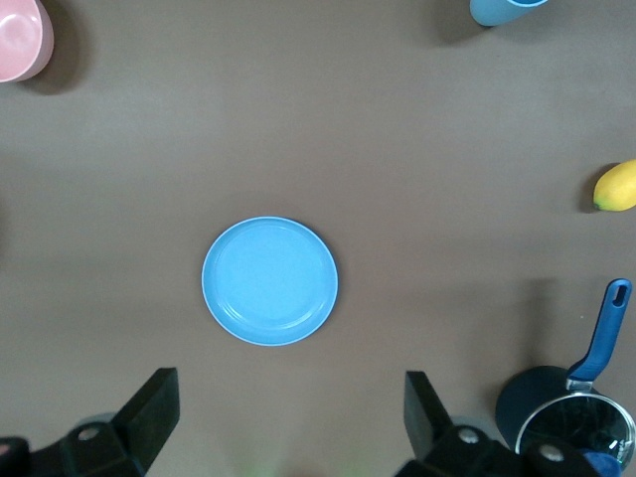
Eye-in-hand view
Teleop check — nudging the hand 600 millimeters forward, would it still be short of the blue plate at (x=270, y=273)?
No

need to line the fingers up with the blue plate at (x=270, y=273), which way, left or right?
Looks like left.

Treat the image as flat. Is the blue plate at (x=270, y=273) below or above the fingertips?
In the image, the blue plate at (x=270, y=273) is above the fingertips.

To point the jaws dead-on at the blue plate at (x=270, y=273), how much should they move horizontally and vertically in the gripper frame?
It's 59 millimeters left and 38 millimeters down.

